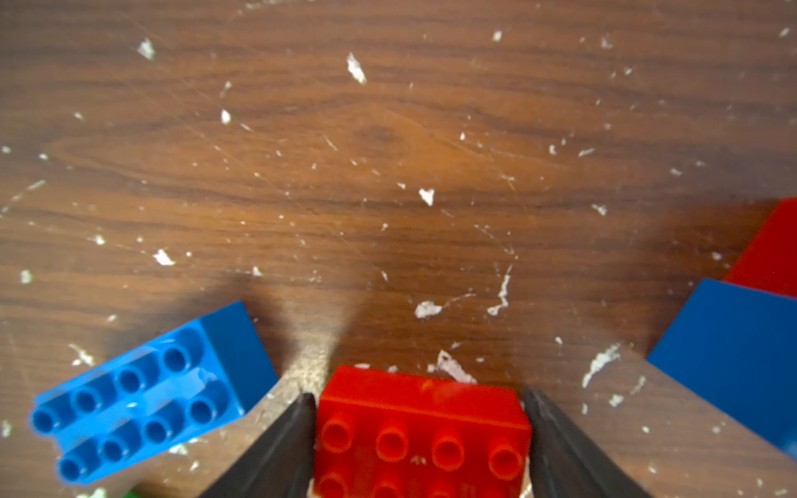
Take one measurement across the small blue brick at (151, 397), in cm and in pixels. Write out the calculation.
True span ≈ 2.9 cm
Opposite edges: (130, 351), (174, 444)
Apparent span = √((174 − 130)² + (444 − 351)²) = 103 px
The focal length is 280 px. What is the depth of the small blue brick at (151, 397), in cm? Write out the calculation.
Distance from the camera = focal length × true span ÷ apparent span = 280 × 2.9 ÷ 103 = 7.9 cm
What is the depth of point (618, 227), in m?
0.091
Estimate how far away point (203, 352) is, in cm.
8.3
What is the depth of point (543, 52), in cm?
8.7
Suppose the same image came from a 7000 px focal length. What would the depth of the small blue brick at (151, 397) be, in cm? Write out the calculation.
Distance from the camera = focal length × true span ÷ apparent span = 7000 × 2.9 ÷ 103 = 197.1 cm
